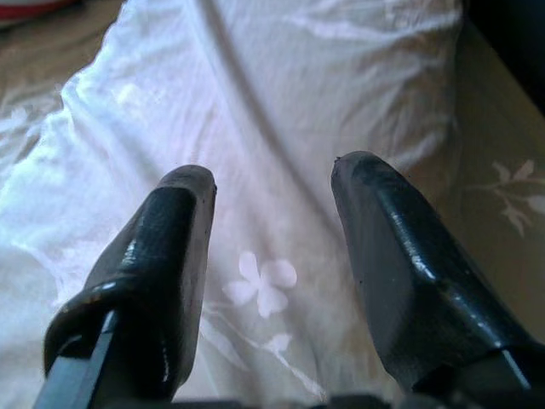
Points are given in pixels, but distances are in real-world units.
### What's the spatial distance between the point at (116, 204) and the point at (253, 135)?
Approximately 10.9 cm.

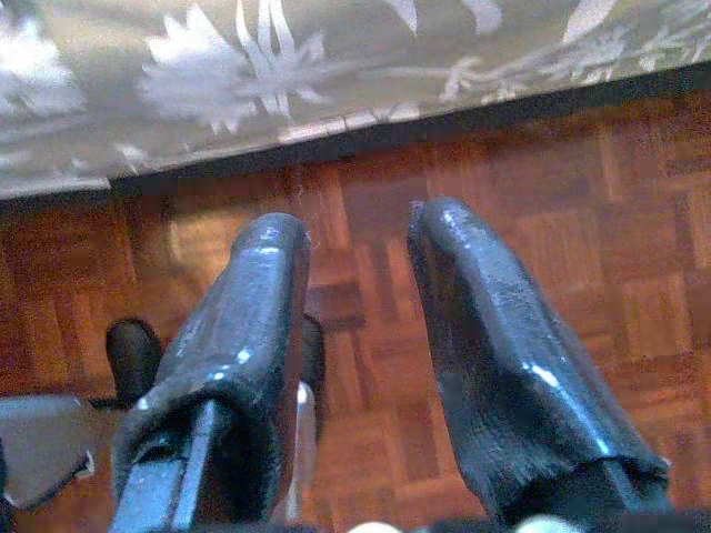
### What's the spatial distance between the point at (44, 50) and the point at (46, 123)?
Approximately 8.9 cm.

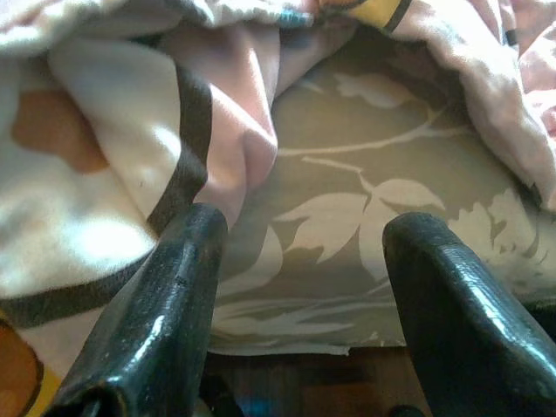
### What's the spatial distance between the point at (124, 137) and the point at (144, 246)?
Approximately 3.1 cm.

